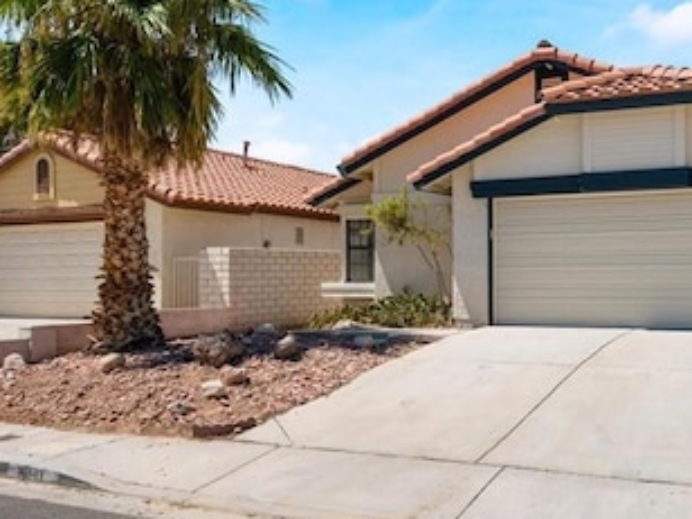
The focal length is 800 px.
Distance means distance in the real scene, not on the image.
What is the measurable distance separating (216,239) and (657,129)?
490 inches

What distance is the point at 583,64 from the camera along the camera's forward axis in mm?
16551

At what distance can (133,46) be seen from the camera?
12682 mm

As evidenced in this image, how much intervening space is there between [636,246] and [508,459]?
6.90 metres

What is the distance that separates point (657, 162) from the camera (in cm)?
1256

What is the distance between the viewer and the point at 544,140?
13.8 m

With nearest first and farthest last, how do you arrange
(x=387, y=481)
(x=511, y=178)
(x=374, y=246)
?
(x=387, y=481) → (x=511, y=178) → (x=374, y=246)

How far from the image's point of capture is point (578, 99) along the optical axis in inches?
515

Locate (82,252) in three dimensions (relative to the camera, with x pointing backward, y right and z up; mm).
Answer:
(-22959, -6835, 180)

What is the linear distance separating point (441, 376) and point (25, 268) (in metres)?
17.2

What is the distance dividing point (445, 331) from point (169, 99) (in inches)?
230

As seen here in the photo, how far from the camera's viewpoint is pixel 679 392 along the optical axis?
8606 mm

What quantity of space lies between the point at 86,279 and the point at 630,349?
1606 cm

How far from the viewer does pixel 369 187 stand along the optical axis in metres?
19.0

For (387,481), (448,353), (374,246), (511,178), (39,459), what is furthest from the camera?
(374,246)

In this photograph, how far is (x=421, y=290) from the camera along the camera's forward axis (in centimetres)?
1682

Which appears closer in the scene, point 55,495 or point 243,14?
point 55,495

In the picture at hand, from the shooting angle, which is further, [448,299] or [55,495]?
[448,299]

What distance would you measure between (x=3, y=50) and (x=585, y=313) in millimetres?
10082

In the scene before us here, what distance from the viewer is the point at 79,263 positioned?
23.0m

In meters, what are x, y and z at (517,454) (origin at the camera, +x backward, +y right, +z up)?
(-7.40, 1.62, -1.84)

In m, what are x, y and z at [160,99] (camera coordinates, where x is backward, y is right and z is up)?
(-12.50, -2.65, 2.35)

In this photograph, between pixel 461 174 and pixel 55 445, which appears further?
pixel 461 174
